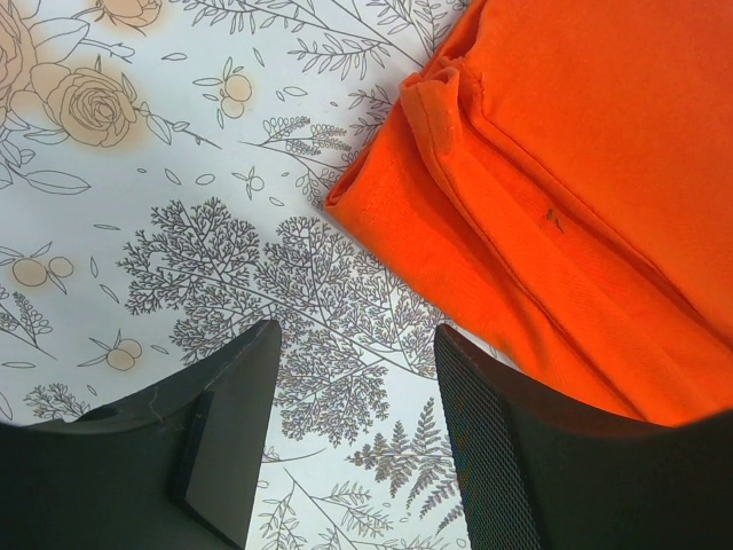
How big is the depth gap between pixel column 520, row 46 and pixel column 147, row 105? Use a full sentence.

Pixel column 520, row 46 sits deeper in the scene than pixel column 147, row 105, by 0.026 m.

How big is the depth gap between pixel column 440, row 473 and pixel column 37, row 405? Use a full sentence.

Pixel column 440, row 473 sits deeper in the scene than pixel column 37, row 405, by 0.067 m.

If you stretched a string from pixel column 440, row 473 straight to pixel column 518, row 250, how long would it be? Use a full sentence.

The distance separating pixel column 440, row 473 and pixel column 518, row 250 is roughly 0.133 m.

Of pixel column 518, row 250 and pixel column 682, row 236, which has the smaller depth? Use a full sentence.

Looking at pixel column 518, row 250 and pixel column 682, row 236, what sits nearer the lens is pixel column 518, row 250.

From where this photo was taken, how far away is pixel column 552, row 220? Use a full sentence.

In camera coordinates, pixel column 552, row 220 has a depth of 0.222 m.

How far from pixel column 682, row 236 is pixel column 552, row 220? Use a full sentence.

Measured point to point, pixel column 552, row 220 and pixel column 682, row 236 are 0.085 m apart.

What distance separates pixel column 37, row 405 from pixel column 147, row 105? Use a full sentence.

Going straight from pixel column 37, row 405 to pixel column 147, row 105 covers 0.129 m.

